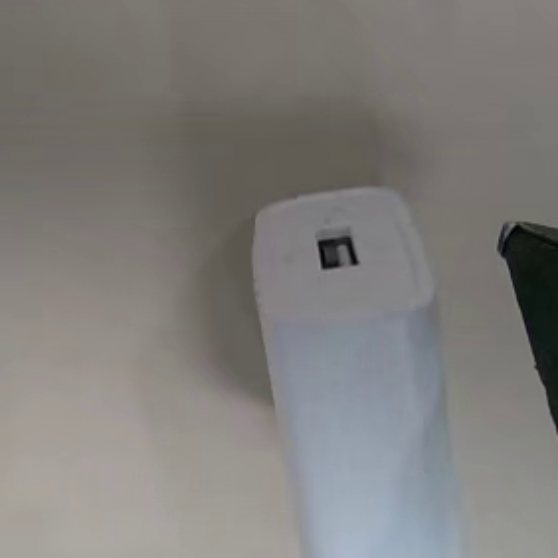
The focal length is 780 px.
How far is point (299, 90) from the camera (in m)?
0.114
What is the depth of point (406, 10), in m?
0.108
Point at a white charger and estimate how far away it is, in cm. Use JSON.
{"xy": [355, 384], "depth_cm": 9.8}
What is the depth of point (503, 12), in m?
0.107
